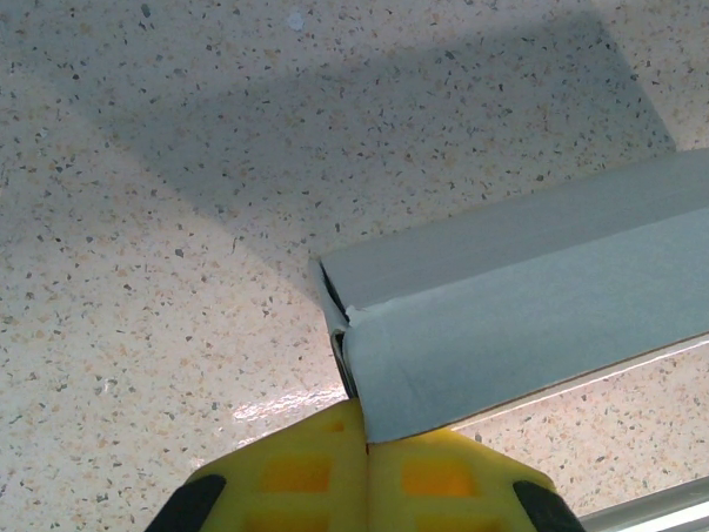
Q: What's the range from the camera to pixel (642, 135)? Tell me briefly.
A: Close to 23.0 cm.
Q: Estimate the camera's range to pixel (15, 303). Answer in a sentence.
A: The depth is 20.3 cm.
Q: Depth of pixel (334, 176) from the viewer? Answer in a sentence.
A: The depth is 21.3 cm.
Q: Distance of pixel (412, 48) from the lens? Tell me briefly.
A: Approximately 21.1 cm.
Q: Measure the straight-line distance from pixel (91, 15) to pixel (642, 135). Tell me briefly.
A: 26.5 cm or so.
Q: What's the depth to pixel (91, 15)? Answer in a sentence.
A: I'd estimate 19.3 cm.
